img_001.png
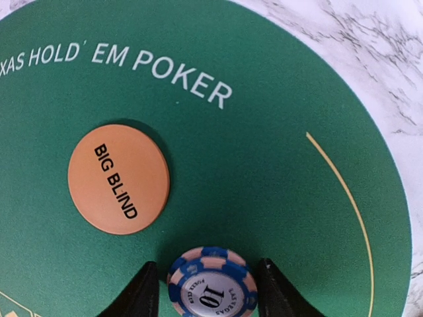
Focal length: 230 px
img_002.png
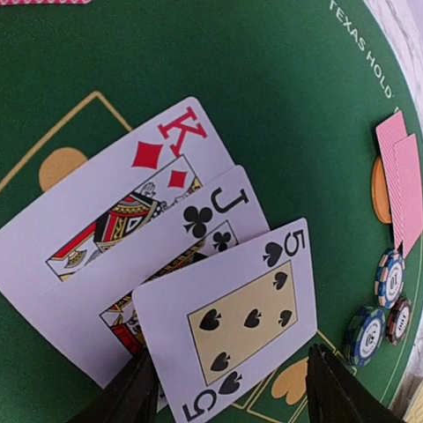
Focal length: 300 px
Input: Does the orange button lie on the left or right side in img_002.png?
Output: right
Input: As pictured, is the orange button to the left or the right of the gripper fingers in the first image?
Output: left
